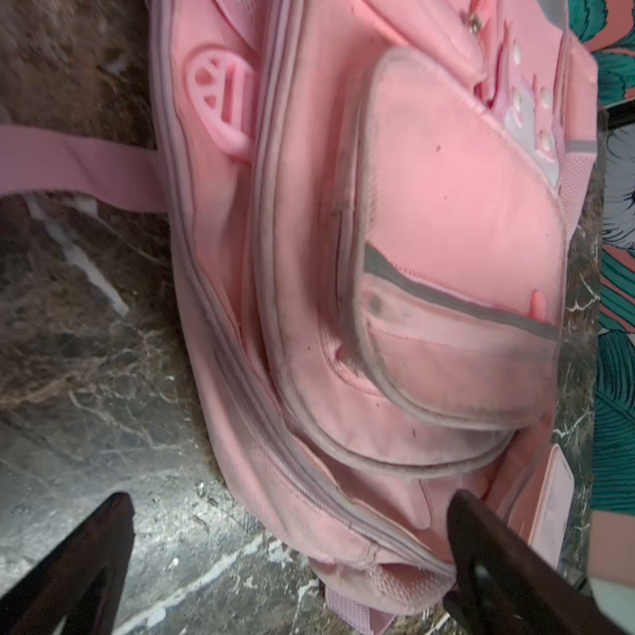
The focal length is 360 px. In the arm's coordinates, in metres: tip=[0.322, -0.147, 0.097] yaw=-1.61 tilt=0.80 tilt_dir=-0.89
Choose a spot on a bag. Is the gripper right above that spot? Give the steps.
Bag: at (366, 177)
Going straight down, the gripper lands at: (169, 433)
Gap right in the image: about 0.045 m
Gap up in the image: about 0.096 m
Image right, in the arm's axes = (cos(yaw), sin(yaw)) = (cos(-1.61), sin(-1.61)) = (-0.039, -0.999)
Image up, in the arm's axes = (-sin(yaw), cos(yaw)) = (0.999, -0.039)
Move = gap right * image right + gap up * image up = 0.045 * (-0.039, -0.999) + 0.096 * (0.999, -0.039) = (0.094, -0.049) m
New position = tip + move = (0.322, -0.147) + (0.094, -0.049) = (0.416, -0.196) m
Distance to move = sqrt(0.094^2 + (-0.049)^2) = 0.106 m
Lined up (within 0.02 m)? 0.106 >= 0.02, so no
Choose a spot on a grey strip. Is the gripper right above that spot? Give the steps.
Grey strip: at (380, 268)
Going straight down, the gripper lands at: (169, 433)
Gap right in the image: about 0.056 m
Gap up in the image: about 0.066 m
Image right, in the arm's axes = (cos(yaw), sin(yaw)) = (cos(-1.61), sin(-1.61)) = (-0.039, -0.999)
Image up, in the arm's axes = (-sin(yaw), cos(yaw)) = (0.999, -0.039)
Move = gap right * image right + gap up * image up = 0.056 * (-0.039, -0.999) + 0.066 * (0.999, -0.039) = (0.064, -0.059) m
New position = tip + move = (0.322, -0.147) + (0.064, -0.059) = (0.386, -0.206) m
Distance to move = sqrt(0.064^2 + (-0.059)^2) = 0.087 m
Lined up (within 0.02 m)? 0.087 >= 0.02, so no
